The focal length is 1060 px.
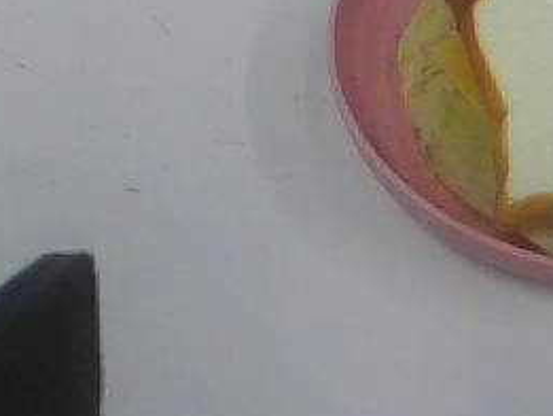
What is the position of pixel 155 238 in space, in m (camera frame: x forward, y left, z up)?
(0.412, 0.045, -0.011)

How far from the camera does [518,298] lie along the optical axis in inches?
15.11

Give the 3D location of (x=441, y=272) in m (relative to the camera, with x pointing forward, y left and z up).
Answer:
(0.392, -0.061, -0.024)

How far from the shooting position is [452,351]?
376 mm

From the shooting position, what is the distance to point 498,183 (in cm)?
35.8

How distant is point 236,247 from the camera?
1.334 ft

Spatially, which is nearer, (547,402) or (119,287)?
(547,402)

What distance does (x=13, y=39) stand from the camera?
471mm

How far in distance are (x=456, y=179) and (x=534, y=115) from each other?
0.146ft

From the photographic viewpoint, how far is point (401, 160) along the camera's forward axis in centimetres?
40.6

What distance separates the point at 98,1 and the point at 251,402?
7.90 inches

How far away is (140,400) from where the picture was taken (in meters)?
0.381

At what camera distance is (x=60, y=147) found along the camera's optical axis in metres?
0.439

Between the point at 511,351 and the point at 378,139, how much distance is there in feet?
0.309

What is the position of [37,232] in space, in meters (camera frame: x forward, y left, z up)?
(0.420, 0.089, -0.008)

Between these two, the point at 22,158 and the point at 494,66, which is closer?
the point at 494,66

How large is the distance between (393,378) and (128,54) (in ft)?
0.602

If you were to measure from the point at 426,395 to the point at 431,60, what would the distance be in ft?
0.419

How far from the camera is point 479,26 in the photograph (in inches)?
15.12

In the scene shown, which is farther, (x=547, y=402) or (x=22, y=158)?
(x=22, y=158)

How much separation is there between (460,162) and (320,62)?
0.087 metres
